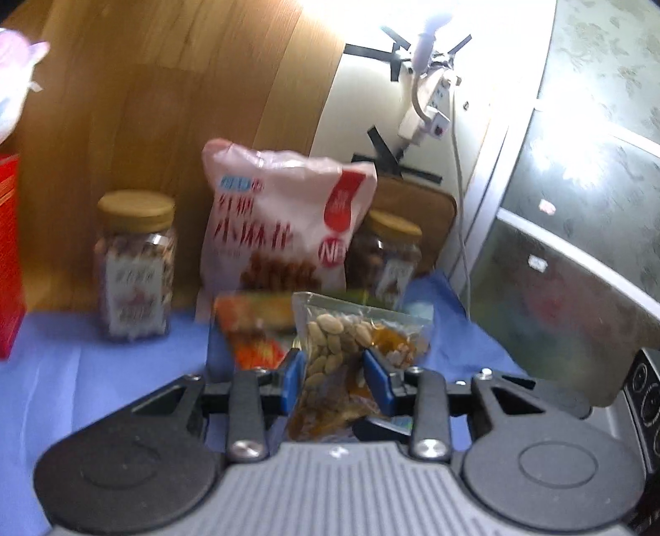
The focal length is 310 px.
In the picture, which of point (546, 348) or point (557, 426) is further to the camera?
point (546, 348)

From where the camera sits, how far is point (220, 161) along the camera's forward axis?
337mm

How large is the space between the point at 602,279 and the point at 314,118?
580 millimetres

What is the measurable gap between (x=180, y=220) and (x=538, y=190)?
2.146ft

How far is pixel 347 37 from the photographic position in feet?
1.179

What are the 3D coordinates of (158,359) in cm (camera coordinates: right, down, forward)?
(-19.0, 9.9, 29.5)

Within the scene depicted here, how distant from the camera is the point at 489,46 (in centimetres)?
49.4

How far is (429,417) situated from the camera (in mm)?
67

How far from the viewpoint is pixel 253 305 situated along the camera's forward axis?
0.996 feet

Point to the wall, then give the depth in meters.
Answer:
(477, 60), 0.500 meters

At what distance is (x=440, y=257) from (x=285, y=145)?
467 mm

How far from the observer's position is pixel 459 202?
656 millimetres

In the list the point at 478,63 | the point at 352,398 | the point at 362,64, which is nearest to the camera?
the point at 352,398

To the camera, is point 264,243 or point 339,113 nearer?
point 264,243

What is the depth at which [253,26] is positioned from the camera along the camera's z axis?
0.286 m

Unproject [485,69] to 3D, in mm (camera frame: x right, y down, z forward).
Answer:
(338, -447, 522)

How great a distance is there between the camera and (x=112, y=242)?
0.256 metres

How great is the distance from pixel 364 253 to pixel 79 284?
16.29 inches

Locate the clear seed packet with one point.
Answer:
(331,364)
